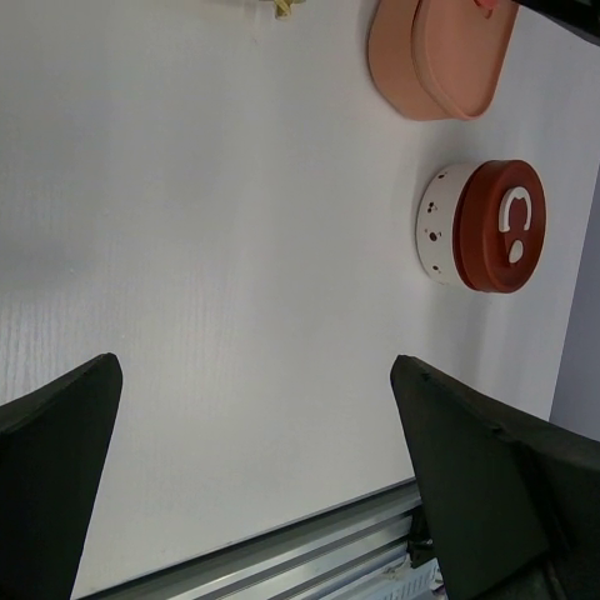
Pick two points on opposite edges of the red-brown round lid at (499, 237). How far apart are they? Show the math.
Real size ≈ 10.7 cm
Edge pixels: (493, 290), (508, 161)
Size in pixels = √((508 − 493)² + (290 − 161)²) = 130 px
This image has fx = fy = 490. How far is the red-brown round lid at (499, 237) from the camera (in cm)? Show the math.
Depth = focal length × real size / size in pixels = 490 × 10.7 / 130 = 40.3 cm
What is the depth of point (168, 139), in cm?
27.6
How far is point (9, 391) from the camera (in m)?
0.25
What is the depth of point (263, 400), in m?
0.36
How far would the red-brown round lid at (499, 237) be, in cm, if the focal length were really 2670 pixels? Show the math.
Depth = focal length × real size / size in pixels = 2670 × 10.7 / 130 = 219.8 cm
